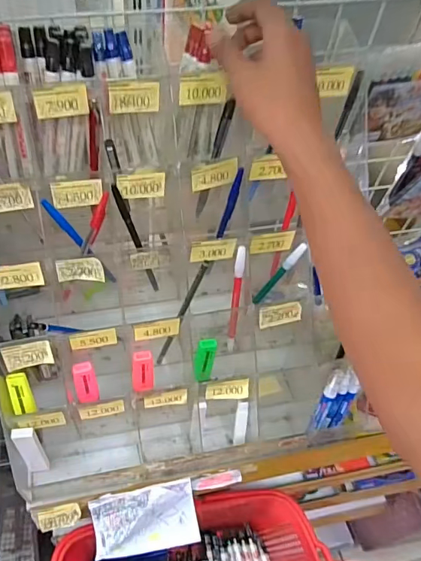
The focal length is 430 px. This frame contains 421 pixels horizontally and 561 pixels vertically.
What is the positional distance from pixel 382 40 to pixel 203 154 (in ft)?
0.850

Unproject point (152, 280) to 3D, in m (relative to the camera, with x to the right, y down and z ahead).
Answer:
(-0.076, 0.003, 0.534)

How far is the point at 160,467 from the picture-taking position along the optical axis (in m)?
0.502

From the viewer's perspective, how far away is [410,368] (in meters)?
0.332

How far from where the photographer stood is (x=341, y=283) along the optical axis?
1.172 feet

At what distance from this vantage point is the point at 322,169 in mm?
358

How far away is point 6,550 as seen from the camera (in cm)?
106.4

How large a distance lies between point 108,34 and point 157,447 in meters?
0.502

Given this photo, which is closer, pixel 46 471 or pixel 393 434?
pixel 393 434

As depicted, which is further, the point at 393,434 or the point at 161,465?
the point at 161,465

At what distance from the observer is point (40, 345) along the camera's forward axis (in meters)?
0.436

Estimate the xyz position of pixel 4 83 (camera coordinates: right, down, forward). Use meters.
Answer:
(-0.205, -0.192, 0.422)

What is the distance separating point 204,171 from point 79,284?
0.199 metres

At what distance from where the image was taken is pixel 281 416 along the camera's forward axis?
24.09 inches

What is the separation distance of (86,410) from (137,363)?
0.079m

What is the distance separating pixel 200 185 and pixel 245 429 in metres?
0.316

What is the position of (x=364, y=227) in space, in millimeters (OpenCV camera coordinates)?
(113, -37, 348)

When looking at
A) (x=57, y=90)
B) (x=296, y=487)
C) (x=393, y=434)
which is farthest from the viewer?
(x=296, y=487)

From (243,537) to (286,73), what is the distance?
0.749m

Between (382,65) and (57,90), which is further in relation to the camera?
(382,65)

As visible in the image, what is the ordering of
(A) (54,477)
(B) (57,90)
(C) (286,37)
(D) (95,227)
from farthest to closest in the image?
(A) (54,477), (D) (95,227), (B) (57,90), (C) (286,37)

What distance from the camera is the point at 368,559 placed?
132.3cm

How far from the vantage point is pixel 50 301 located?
0.495 metres
